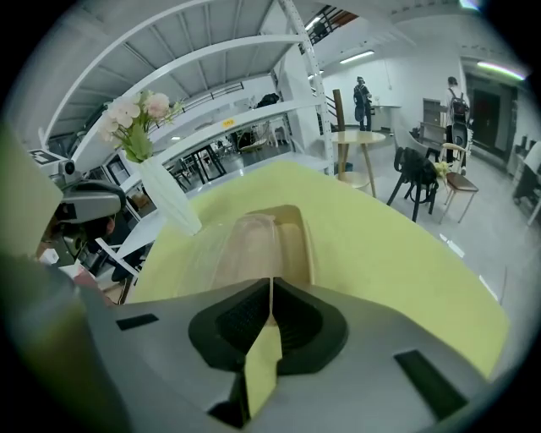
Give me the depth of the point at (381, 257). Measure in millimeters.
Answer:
146
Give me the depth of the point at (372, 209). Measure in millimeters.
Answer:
214
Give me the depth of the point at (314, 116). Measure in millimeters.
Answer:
1010
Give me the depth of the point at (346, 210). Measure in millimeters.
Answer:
237
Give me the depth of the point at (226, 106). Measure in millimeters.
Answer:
4938
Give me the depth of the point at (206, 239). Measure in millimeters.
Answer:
288
